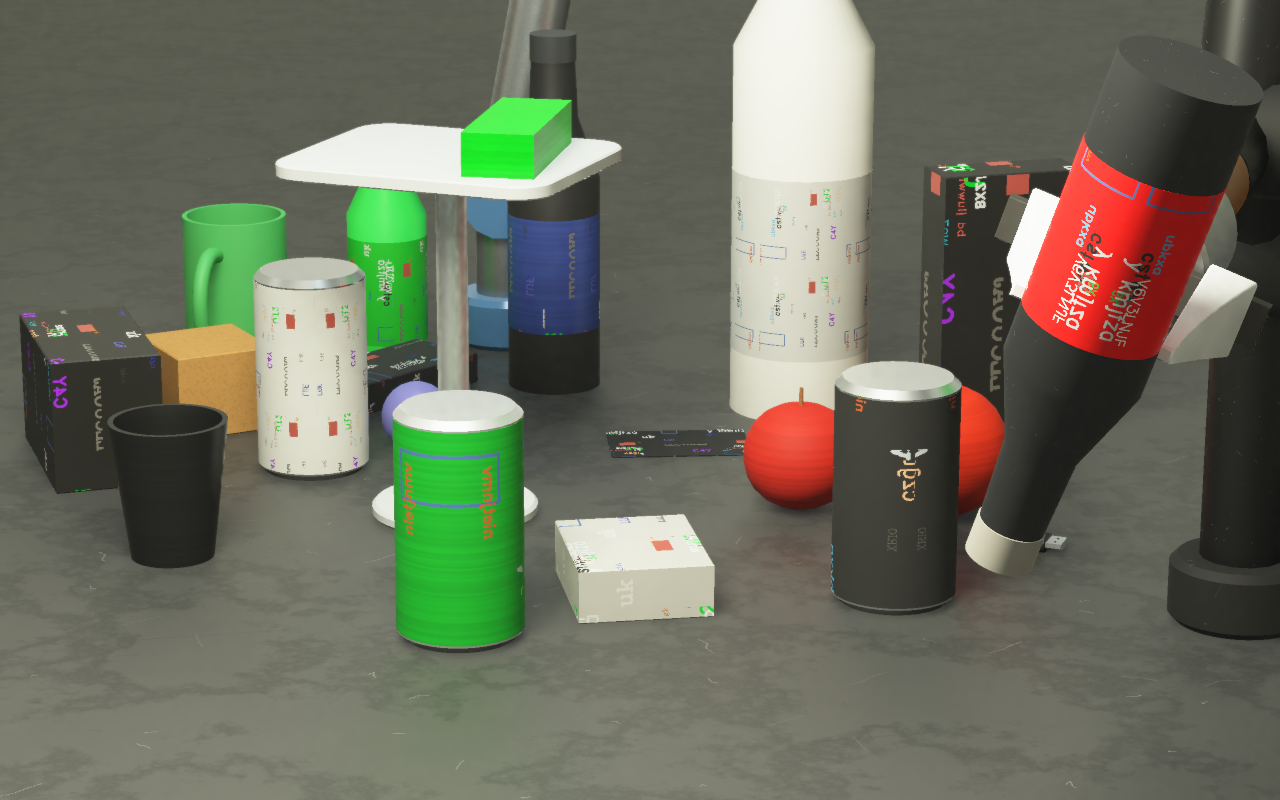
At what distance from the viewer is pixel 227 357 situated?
78.80 inches

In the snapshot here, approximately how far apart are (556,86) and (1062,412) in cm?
80.8

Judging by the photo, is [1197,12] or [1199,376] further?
[1197,12]

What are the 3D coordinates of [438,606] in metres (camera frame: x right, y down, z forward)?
(-0.101, 0.104, 1.633)

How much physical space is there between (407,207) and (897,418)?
1.885 feet

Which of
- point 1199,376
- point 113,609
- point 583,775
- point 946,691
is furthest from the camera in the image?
point 1199,376

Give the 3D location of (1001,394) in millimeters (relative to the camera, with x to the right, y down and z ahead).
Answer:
(220, -3, 1974)

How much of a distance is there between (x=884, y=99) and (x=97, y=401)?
1.36 m

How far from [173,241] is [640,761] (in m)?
1.12

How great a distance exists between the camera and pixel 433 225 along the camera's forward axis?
2579mm

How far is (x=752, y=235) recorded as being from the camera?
202.2cm

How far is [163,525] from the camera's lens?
1.76m

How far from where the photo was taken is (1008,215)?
1397 mm

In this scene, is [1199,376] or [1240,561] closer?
[1240,561]

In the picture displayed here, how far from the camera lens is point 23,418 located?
204.9cm

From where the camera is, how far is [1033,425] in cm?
132.8

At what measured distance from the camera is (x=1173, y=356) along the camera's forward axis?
1.32 metres
